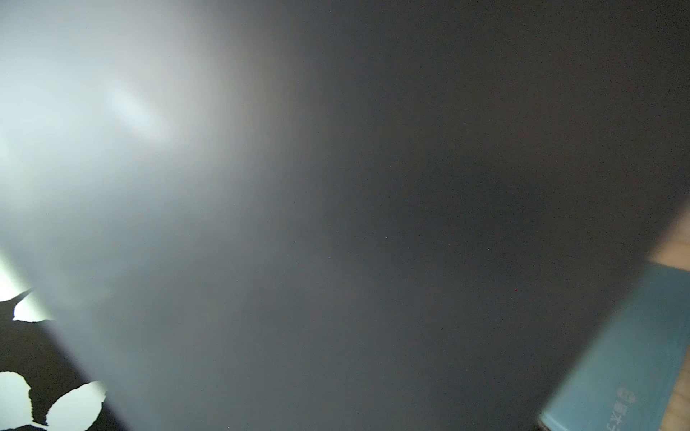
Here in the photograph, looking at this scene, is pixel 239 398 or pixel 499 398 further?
pixel 239 398

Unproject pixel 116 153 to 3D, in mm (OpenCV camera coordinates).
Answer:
(-31, -9, 33)

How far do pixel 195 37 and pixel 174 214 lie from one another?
2.2 cm

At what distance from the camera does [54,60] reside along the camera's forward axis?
0.030 meters

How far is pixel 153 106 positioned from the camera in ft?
0.104

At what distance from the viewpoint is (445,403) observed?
3.9 cm

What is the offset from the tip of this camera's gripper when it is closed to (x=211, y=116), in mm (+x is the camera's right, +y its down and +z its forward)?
(-18, -63, -64)

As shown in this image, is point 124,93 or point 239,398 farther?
point 239,398

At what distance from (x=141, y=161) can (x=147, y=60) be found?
0.040 feet

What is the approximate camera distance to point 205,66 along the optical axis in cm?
3.0

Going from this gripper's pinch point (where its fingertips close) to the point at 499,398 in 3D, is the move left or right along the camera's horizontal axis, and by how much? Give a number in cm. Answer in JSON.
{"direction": "right", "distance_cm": 2.5}

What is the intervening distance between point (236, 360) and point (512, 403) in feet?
0.150

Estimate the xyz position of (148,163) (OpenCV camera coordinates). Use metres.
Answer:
(-0.027, -0.008, 0.034)

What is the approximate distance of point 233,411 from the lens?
0.078m

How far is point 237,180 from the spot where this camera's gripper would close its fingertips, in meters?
0.085

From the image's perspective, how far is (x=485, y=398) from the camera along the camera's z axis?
0.127 feet

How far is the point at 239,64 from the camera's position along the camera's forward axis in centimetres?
3.0

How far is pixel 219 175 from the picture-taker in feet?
0.109

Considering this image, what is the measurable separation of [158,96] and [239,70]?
0.037 ft

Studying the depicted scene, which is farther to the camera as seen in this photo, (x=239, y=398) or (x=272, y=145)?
(x=239, y=398)

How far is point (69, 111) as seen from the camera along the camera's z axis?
3.2 centimetres

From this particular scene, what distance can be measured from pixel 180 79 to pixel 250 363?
0.041 meters

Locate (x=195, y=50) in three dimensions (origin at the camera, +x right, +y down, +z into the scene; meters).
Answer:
(-0.018, -0.020, 0.030)
